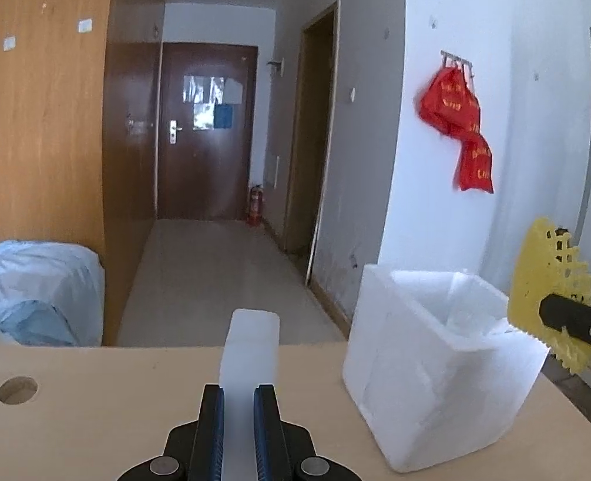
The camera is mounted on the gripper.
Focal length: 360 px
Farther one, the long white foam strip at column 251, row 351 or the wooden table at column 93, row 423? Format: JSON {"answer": "wooden table"}
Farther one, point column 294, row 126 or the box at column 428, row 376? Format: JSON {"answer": "point column 294, row 126"}
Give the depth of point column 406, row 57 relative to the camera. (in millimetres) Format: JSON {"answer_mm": 1433}
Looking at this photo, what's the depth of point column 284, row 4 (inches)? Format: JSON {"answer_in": 124.6}
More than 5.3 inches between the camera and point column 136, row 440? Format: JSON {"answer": true}
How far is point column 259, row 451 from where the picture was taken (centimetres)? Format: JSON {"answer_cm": 8.7}
